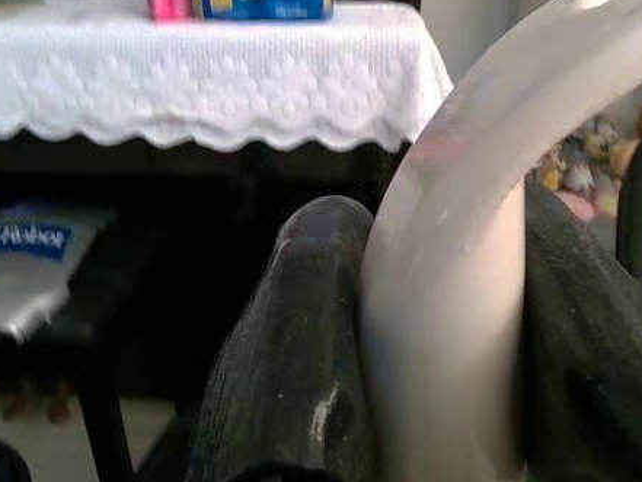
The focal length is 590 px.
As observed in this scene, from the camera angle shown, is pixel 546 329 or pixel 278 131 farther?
pixel 278 131

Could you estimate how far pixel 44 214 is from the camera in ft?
2.63

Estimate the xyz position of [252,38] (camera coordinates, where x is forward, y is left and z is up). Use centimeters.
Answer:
(59.1, 7.0, 20.8)

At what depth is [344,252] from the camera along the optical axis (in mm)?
72

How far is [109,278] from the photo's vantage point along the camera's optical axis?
30.33 inches

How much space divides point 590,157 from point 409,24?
0.65 metres

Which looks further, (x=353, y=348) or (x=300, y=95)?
(x=300, y=95)

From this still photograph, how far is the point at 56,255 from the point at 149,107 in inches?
10.12

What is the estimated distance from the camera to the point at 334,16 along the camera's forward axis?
0.68m

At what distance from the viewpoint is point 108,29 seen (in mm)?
612

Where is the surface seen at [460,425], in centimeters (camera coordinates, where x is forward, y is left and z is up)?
(6.5, -1.6, -2.1)

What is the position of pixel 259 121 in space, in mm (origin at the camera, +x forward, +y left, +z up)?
(608, 64, 125)

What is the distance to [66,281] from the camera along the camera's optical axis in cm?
73.8

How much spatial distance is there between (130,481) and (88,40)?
0.58 meters

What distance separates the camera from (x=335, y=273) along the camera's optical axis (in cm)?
6.8

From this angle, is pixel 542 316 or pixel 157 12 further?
pixel 157 12

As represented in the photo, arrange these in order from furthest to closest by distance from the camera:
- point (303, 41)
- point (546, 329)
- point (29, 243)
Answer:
point (29, 243), point (303, 41), point (546, 329)

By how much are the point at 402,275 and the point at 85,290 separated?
74.8cm

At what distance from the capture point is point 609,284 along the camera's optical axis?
0.196 feet

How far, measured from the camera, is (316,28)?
0.61 m

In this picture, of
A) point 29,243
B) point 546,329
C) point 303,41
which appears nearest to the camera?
point 546,329

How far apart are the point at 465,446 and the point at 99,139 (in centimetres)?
63.5

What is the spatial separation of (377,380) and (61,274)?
2.448 ft
